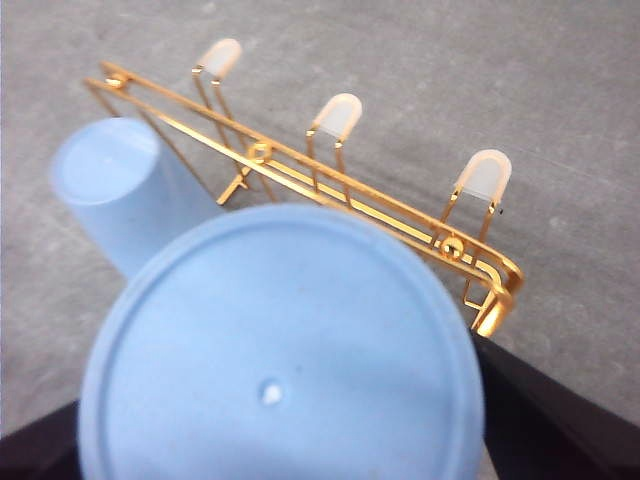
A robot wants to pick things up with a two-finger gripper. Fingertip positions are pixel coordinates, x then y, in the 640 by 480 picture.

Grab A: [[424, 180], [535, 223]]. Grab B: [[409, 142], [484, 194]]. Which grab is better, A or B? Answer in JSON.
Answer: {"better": "A", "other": "finger_hits_object"}

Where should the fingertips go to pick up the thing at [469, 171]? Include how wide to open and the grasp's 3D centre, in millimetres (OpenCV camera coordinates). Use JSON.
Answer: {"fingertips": [[436, 190], [516, 219]], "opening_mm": 42, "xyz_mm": [76, -18, 234]}

